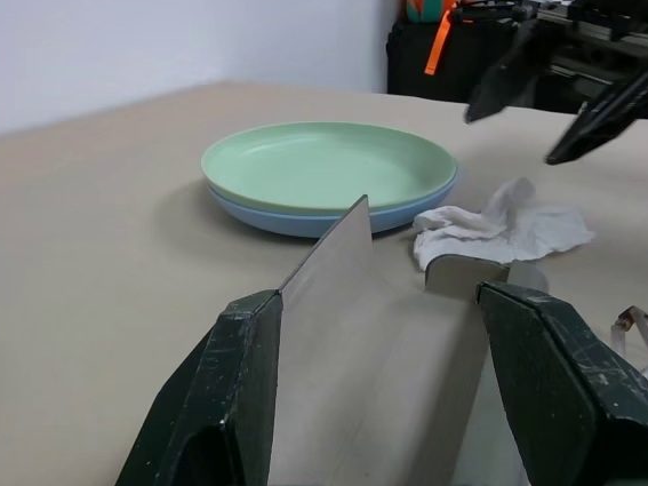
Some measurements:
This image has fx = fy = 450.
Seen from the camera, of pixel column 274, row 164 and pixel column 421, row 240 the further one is pixel column 274, row 164.
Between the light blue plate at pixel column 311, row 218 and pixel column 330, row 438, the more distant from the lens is the light blue plate at pixel column 311, row 218.
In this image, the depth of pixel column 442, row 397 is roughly 7.3 in.
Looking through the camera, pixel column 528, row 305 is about 3.1 in away.
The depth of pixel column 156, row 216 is 12.7 in.
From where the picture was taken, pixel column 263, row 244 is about 11.3 in away.
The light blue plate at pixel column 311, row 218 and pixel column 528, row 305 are 8.0 in apart.
